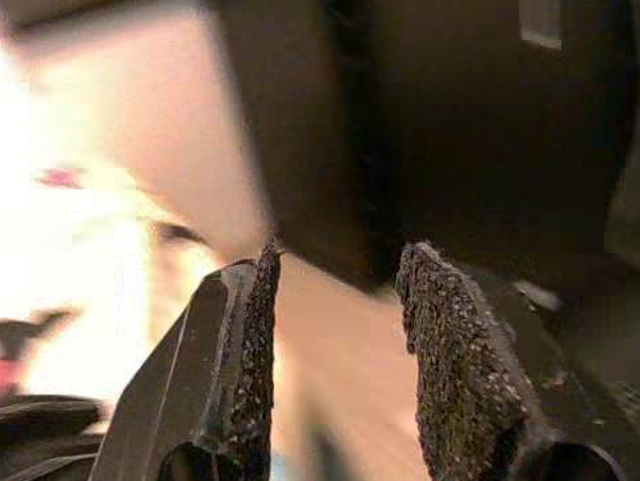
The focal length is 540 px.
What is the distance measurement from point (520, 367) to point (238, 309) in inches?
1.49

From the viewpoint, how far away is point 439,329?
3.56 inches

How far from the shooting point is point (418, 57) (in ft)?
3.001

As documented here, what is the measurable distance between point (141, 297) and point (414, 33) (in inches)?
24.31

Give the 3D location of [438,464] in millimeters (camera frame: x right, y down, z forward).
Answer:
(18, 35, 88)

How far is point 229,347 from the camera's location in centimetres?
7.1

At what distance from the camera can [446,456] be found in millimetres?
84

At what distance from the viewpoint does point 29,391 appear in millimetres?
528

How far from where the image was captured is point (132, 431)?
6.4cm

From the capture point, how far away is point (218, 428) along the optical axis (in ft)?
0.203

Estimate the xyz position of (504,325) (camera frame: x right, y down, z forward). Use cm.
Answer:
(2.4, 1.1, 7.4)

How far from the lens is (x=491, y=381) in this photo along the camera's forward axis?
0.068 m

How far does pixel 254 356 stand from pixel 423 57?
35.81 inches

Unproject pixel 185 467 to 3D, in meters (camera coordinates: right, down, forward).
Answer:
(-0.015, 0.025, 0.060)

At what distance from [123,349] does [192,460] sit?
52.6 centimetres

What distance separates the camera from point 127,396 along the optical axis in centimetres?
6.9

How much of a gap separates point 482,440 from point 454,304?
2.1 centimetres
